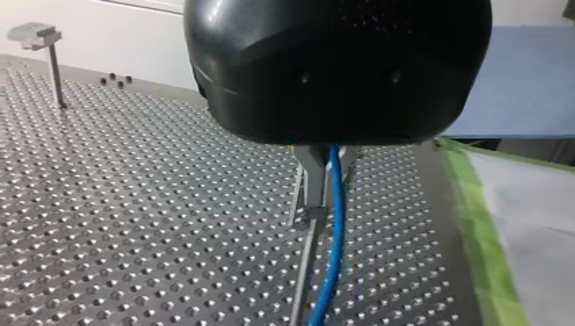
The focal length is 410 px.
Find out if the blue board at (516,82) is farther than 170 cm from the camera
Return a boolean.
false
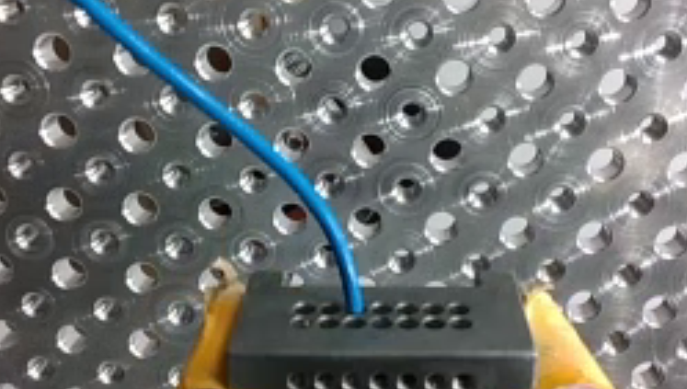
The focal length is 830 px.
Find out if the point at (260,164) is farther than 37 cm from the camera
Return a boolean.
false
